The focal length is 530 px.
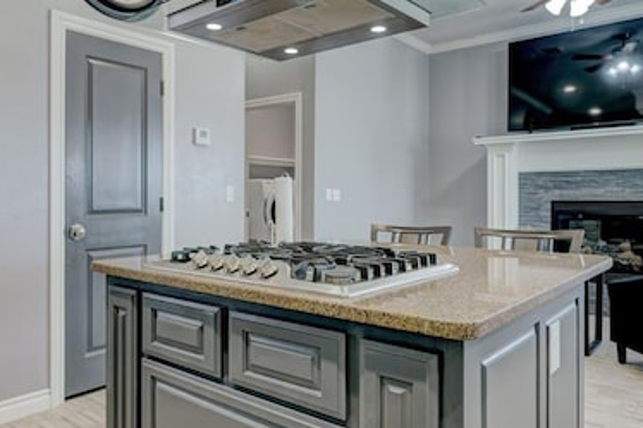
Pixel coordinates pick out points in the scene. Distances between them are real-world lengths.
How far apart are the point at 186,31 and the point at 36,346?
1854mm

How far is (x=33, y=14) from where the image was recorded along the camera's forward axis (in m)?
2.64

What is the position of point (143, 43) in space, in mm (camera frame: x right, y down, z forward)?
(-1058, -1009, 3117)

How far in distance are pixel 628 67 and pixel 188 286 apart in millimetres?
4981

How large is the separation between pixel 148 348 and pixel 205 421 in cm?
30

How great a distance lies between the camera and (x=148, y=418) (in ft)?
5.14

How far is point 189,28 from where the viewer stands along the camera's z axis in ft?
5.99

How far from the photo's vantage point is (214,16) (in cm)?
171

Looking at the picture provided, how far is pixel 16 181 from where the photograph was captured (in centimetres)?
258

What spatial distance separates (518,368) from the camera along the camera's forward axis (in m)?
1.18

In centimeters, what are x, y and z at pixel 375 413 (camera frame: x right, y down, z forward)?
(11, 39, 105)

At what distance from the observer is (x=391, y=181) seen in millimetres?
5729

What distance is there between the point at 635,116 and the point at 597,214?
96 centimetres

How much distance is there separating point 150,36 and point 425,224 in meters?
4.12

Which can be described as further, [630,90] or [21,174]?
[630,90]

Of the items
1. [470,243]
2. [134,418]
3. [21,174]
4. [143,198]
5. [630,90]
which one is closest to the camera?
[134,418]

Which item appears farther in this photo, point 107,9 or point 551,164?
point 551,164

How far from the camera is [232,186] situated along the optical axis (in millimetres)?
3712

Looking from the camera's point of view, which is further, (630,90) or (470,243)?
(470,243)

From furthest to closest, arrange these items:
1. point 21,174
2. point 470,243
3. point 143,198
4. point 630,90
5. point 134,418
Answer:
point 470,243 → point 630,90 → point 143,198 → point 21,174 → point 134,418

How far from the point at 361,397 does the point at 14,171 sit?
2267 millimetres

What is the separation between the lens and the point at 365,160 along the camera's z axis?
533cm

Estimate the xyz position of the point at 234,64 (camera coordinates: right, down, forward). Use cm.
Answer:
(-61, -105, 370)
